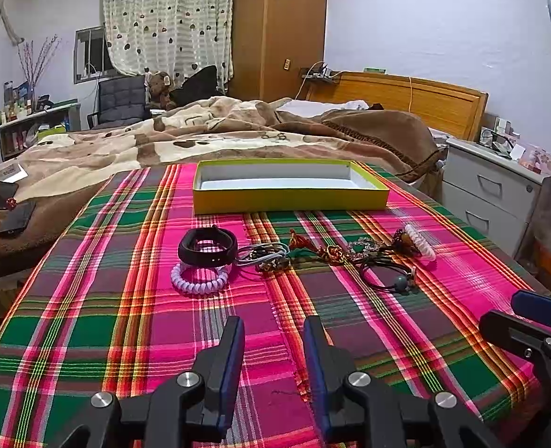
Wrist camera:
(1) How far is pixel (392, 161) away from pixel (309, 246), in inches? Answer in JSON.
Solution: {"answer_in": 31.0}
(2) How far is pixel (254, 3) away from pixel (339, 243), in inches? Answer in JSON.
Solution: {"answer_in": 96.7}
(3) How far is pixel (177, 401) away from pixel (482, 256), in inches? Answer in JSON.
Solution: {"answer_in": 15.6}
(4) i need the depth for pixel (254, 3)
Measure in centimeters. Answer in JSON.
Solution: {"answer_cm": 188.7}
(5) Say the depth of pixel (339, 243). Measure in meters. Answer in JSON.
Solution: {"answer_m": 0.325}
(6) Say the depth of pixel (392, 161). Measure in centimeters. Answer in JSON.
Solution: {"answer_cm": 94.0}
